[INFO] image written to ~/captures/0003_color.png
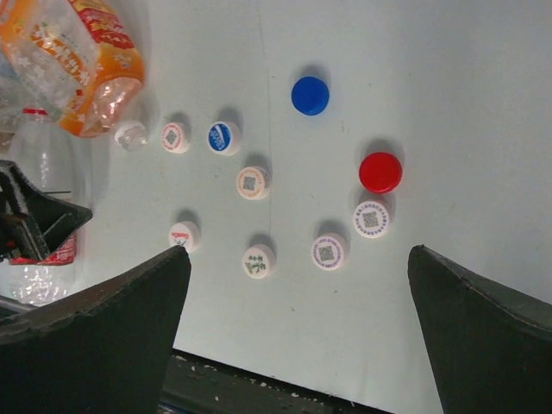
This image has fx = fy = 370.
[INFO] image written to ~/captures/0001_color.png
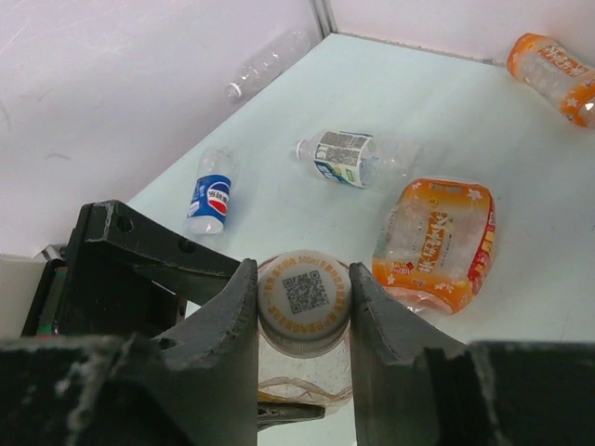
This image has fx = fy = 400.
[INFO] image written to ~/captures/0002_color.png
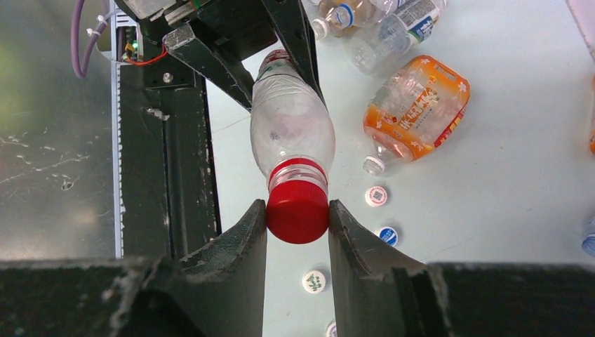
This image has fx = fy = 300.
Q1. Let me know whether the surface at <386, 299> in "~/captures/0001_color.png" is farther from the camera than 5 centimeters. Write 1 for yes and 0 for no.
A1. 1

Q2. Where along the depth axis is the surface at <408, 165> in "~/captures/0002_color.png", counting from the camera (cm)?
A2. Approx. 46.0 centimeters

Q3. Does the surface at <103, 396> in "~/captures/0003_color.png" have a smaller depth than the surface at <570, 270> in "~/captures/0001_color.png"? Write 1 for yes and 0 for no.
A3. 1

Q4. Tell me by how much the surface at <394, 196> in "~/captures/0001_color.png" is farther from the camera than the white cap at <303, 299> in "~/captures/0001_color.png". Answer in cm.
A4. Approx. 42.6 centimeters

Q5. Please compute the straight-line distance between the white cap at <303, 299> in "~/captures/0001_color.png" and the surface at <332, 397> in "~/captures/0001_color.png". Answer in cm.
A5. Approx. 6.2 centimeters

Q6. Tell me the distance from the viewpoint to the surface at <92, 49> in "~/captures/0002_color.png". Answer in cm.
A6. Approx. 45.4 centimeters

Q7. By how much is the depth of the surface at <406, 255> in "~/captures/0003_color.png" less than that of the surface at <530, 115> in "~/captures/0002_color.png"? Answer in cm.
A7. 22.8 centimeters

